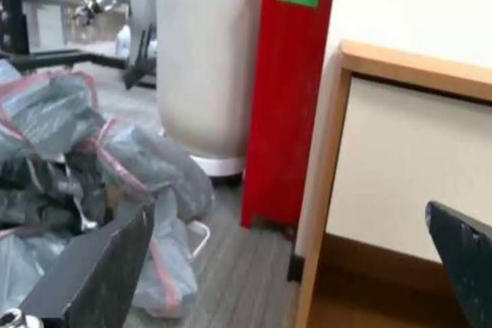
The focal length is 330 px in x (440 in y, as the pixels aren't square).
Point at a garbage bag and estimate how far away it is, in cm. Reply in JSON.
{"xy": [141, 160], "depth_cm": 72.8}
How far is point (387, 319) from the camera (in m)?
0.64
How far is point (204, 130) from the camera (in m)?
0.99
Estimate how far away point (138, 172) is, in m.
0.73
